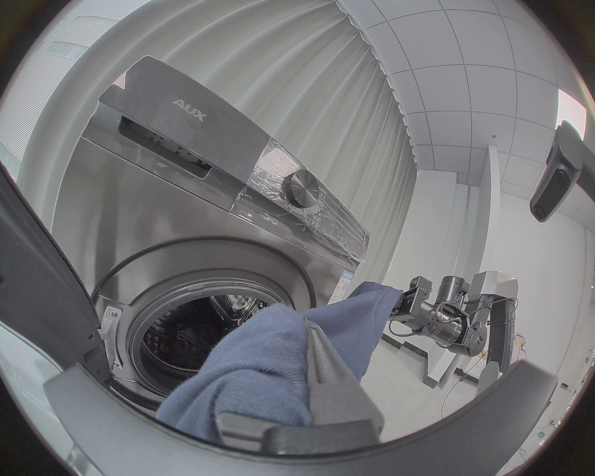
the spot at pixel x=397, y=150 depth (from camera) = 162.8 cm.
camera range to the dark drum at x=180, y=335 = 31.9 cm.
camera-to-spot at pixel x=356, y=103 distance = 99.6 cm.
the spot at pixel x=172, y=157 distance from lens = 13.3 cm.
